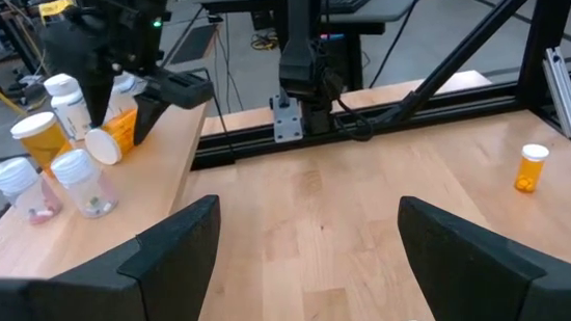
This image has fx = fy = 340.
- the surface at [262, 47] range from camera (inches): 146.8
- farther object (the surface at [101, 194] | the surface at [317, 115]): surface at [317, 115]
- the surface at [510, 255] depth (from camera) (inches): 2.6
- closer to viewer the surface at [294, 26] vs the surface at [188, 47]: surface at [294, 26]
